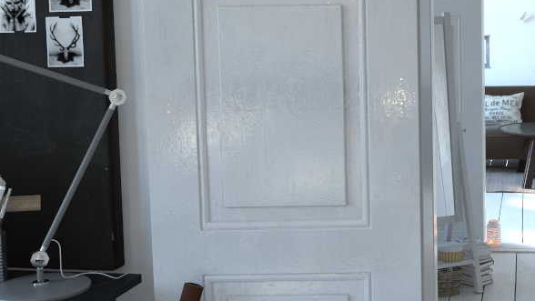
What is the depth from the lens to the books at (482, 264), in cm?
446.4
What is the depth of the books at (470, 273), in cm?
447.1
